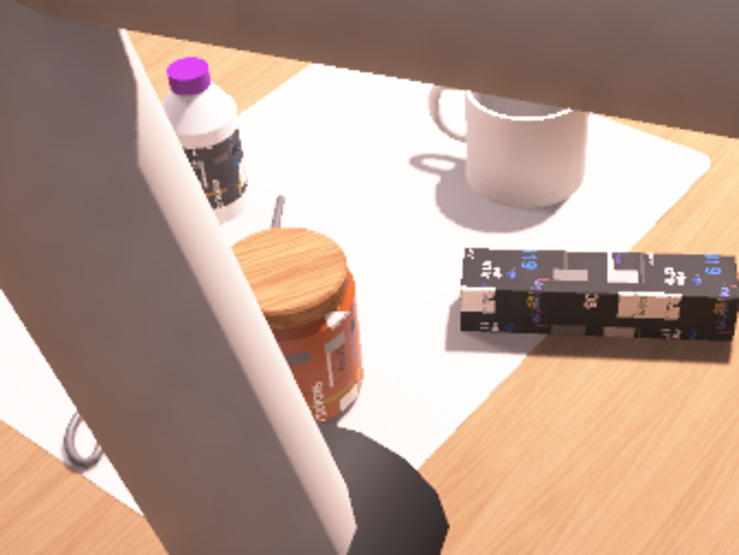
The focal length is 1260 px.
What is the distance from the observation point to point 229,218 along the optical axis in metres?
0.955

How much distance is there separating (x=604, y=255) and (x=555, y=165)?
0.109 metres

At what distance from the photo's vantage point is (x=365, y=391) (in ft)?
2.668

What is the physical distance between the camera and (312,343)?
74.2 centimetres

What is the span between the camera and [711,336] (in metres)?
0.825

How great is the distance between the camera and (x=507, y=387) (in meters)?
0.809

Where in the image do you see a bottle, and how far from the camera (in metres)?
(209,134), 0.903 metres

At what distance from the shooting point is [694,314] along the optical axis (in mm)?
815

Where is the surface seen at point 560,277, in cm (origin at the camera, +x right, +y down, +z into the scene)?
(12.5, 0.0, 82.7)

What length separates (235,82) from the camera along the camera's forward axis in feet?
3.621

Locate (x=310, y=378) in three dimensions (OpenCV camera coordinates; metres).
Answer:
(-0.036, 0.061, 0.760)

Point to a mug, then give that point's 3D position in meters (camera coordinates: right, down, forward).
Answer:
[518,148], at (0.107, -0.092, 0.910)

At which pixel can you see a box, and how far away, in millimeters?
(599, 295), 813 millimeters

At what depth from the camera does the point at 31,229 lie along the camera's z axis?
0.418 meters
